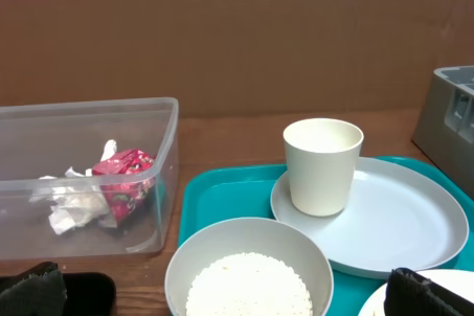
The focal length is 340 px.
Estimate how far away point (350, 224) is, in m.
0.347
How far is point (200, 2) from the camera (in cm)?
53.9
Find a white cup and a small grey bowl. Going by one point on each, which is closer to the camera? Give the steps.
White cup: at (323, 139), depth ≈ 36.0 cm
Small grey bowl: at (242, 234), depth ≈ 30.0 cm
Comparison: 30.0 < 36.0
Closer: small grey bowl
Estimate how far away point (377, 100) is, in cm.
60.7
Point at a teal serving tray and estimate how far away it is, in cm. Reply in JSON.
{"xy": [228, 192], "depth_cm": 41.2}
